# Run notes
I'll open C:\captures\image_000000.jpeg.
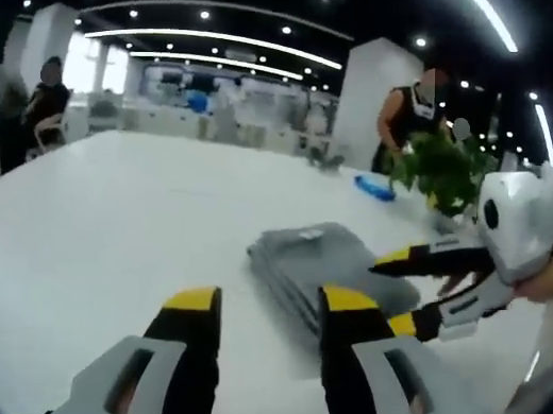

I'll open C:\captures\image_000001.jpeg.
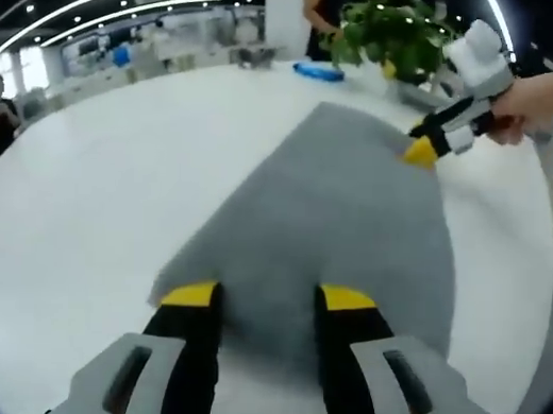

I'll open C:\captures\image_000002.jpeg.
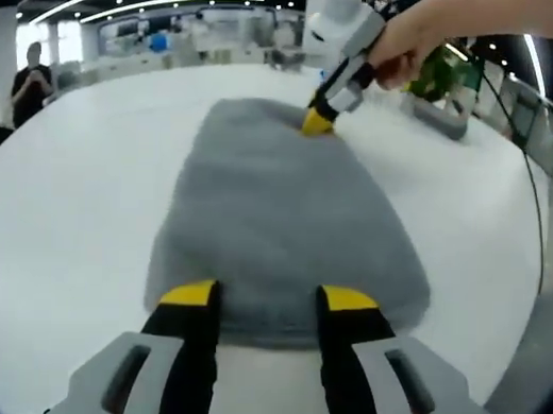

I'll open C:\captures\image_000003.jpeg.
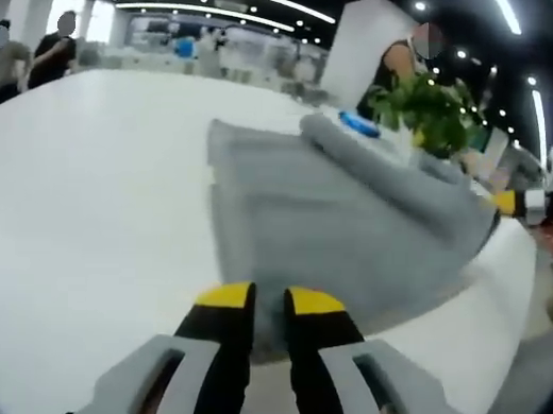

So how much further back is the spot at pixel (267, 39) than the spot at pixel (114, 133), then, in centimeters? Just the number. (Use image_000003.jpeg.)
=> 366.3
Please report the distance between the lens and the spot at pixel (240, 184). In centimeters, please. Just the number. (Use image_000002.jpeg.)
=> 19.2
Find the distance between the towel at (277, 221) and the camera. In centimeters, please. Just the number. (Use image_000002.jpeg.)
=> 16.1
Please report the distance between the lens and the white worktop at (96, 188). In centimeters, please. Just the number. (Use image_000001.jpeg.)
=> 19.8
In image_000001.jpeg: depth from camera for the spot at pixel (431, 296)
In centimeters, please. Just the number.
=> 11.6
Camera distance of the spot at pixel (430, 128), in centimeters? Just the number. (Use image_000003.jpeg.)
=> 47.3
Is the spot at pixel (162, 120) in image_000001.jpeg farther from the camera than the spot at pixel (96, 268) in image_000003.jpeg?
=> Yep
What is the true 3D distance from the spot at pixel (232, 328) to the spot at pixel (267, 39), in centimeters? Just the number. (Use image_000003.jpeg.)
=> 528.0
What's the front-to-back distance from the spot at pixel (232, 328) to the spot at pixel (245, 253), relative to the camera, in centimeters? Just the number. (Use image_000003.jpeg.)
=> 7.4
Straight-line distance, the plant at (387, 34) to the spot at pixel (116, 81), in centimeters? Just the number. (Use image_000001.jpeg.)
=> 239.3
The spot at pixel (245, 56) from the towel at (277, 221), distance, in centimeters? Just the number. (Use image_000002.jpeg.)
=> 260.9
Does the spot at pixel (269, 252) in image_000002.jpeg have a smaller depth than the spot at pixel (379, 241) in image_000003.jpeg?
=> Yep
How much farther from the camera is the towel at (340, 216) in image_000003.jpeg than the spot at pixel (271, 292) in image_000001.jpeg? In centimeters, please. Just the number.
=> 9.8
